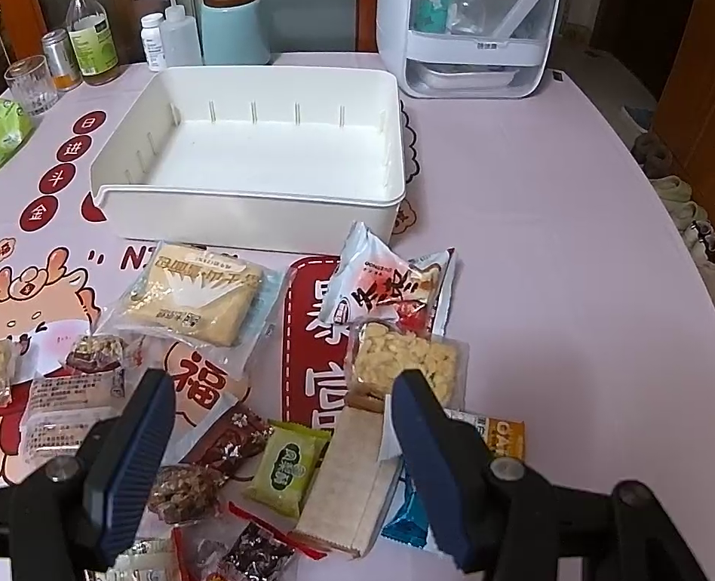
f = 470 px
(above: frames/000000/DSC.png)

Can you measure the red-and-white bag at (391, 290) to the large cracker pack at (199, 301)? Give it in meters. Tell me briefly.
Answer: 0.165m or so.
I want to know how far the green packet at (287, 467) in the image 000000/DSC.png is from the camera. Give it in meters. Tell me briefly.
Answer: That's 0.324m.
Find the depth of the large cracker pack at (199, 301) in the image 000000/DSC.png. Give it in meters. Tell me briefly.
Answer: I'd say 0.380m.
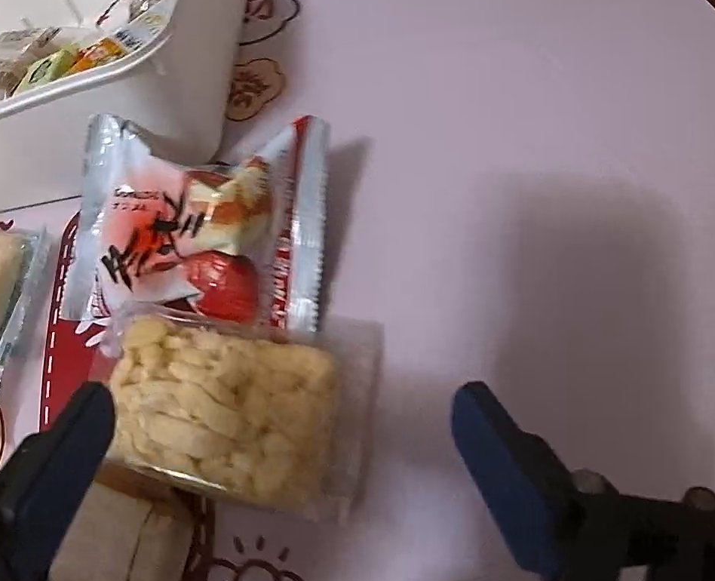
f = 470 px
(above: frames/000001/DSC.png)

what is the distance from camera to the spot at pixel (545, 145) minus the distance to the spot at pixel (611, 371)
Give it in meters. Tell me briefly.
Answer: Around 0.047m, I think.
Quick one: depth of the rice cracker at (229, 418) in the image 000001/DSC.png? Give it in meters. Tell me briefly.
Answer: About 0.146m from the camera.
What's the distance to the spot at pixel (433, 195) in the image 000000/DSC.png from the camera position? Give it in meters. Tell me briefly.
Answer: 0.529m from the camera.
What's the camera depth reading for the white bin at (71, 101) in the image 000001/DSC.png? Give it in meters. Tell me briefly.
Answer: Close to 0.158m.
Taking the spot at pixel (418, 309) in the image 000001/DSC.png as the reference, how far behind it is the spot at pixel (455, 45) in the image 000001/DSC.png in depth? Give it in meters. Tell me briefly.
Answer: Depth difference is 0.064m.
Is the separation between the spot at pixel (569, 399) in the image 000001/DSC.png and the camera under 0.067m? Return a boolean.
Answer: False
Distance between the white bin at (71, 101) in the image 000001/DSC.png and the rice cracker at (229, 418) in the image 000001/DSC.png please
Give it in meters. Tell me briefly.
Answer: I'd say 0.148m.
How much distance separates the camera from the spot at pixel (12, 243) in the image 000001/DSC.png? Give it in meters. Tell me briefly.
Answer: 0.206m or so.
